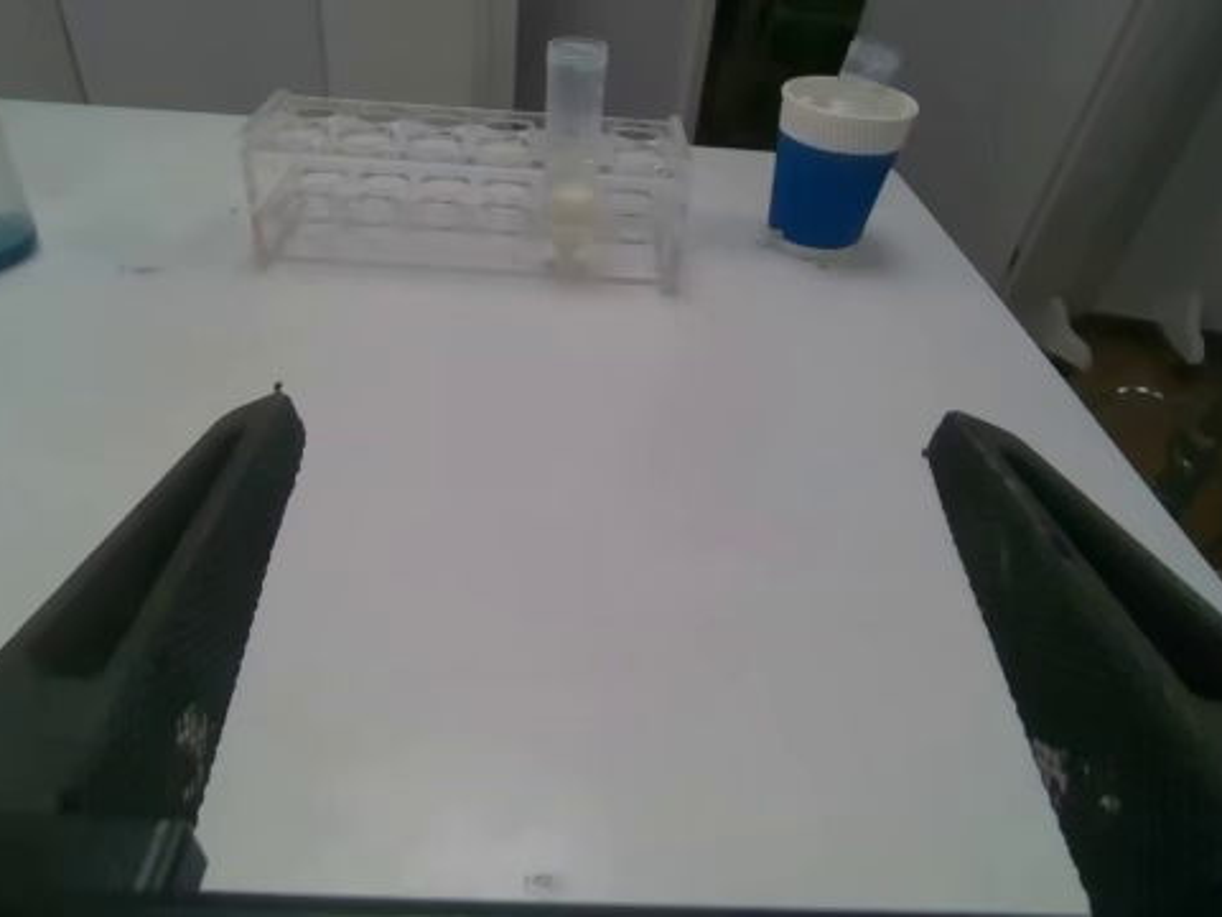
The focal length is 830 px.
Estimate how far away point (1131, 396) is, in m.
1.654
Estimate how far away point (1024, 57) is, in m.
1.355
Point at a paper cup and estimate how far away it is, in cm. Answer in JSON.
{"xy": [843, 115], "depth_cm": 45.3}
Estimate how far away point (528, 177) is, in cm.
45.5
